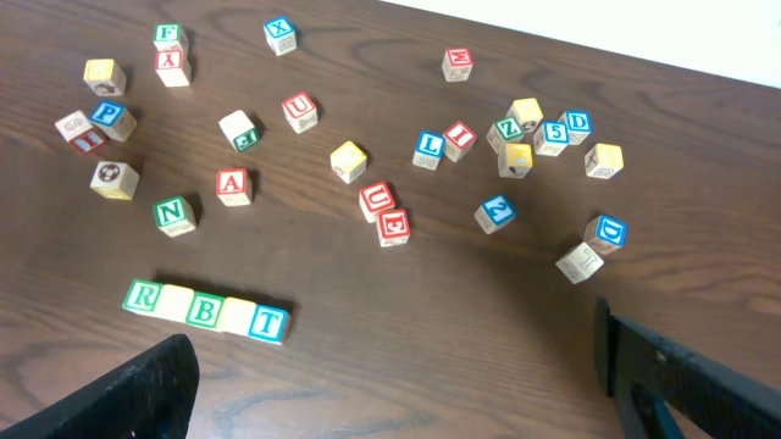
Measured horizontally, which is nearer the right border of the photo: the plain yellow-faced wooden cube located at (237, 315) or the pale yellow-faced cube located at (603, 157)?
the pale yellow-faced cube
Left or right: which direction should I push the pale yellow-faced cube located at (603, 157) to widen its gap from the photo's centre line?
right
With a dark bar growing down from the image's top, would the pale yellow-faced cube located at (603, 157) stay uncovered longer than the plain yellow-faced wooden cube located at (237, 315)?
no
